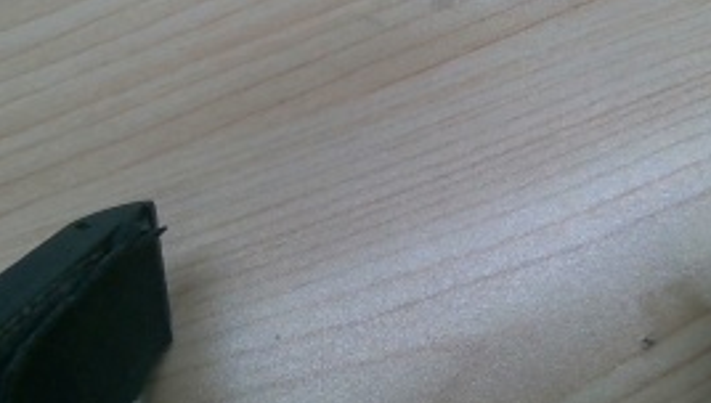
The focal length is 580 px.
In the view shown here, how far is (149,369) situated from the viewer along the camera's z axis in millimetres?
88

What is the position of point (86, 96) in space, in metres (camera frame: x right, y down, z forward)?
(-0.055, -0.022, 0.120)

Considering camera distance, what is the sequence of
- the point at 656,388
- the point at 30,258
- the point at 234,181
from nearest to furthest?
the point at 30,258, the point at 656,388, the point at 234,181

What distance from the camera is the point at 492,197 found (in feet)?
0.347

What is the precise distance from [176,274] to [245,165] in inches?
0.94

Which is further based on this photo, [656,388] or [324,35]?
[324,35]

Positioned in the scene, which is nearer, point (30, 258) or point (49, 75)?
point (30, 258)

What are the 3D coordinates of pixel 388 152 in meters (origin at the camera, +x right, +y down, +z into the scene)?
(0.007, -0.010, 0.111)

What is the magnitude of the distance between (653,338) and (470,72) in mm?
61

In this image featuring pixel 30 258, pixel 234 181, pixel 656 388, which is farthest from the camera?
pixel 234 181

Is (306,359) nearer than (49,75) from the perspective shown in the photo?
Yes

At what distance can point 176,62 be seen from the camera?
0.123 meters

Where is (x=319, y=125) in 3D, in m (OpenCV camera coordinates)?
(-0.007, -0.015, 0.115)

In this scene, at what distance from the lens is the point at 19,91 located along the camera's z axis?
0.122 metres

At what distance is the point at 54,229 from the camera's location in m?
0.108

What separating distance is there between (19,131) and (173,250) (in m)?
0.043

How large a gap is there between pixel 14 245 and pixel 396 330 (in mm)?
71

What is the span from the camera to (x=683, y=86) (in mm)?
114

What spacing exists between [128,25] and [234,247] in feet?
0.196

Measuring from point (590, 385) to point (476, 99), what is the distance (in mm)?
57

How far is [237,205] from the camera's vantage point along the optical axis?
0.108 m

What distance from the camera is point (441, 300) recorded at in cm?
9.8

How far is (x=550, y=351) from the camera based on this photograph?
94 mm
